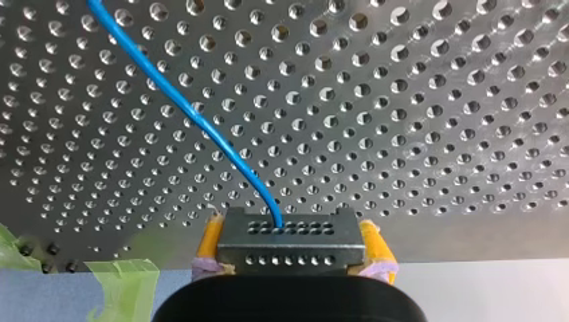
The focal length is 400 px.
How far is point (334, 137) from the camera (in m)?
0.257
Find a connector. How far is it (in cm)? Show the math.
Position in the image: (289, 252)
Opposite edges: (218, 240), (364, 243)
Apparent size = √((364 - 218)² + (243 - 240)²) = 146 px
True size ≈ 4.1 cm
Depth = focal length · true size / apparent size = 400 · 4.1 / 146 = 11.2 cm
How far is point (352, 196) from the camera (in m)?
0.297
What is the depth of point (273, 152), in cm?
27.4
